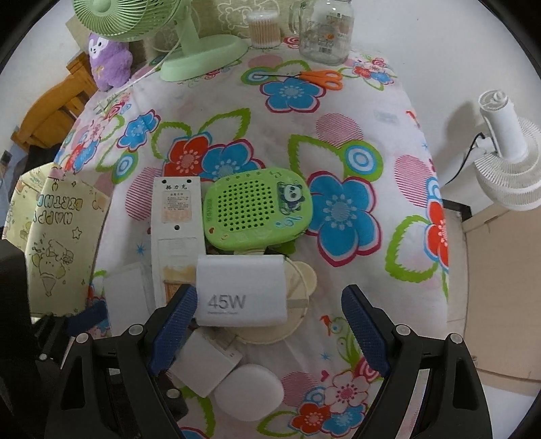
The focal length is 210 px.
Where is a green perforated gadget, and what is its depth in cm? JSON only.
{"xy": [262, 208], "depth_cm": 16.7}
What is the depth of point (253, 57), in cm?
26.3
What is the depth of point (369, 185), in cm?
17.8
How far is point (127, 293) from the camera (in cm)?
13.6
